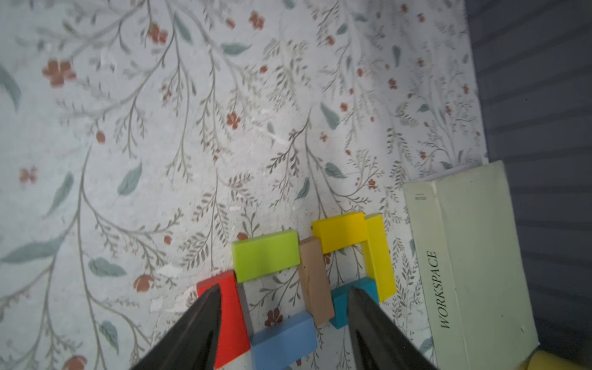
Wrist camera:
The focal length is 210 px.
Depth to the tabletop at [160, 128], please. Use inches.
Roughly 6.8 in.
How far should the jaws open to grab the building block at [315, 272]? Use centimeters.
Roughly 2.8 cm.
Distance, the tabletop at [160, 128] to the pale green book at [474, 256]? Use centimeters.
Roughly 39.5 cm.
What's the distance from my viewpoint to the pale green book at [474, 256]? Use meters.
Roughly 0.277 m.
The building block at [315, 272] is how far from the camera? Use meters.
Roughly 0.205 m.
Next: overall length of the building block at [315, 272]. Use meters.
Roughly 0.081 m.
